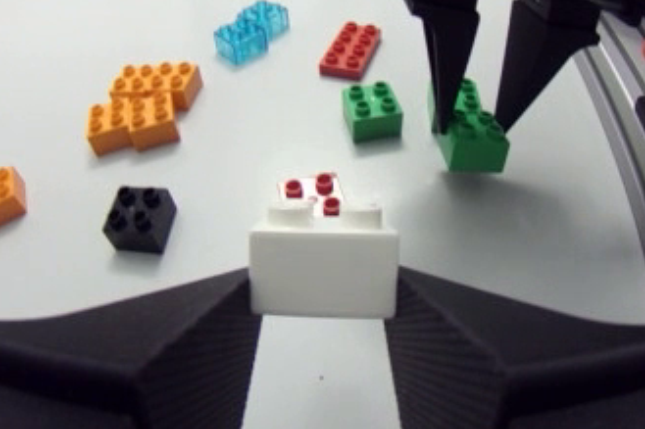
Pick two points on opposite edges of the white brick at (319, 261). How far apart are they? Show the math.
Physical size ≈ 3.3 cm
Edges: (249, 260), (398, 264)
Apparent size = √((398 − 249)² + (264 − 260)²) = 149 px
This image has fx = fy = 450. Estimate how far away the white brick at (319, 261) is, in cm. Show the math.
Depth = focal length × physical size / apparent size = 450 × 3.3 / 149 = 10.0 cm
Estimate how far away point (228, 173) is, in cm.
26.4
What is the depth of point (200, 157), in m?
0.274
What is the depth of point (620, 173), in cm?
24.1
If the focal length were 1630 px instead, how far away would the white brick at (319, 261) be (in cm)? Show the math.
Depth = focal length × physical size / apparent size = 1630 × 3.3 / 149 = 36.1 cm
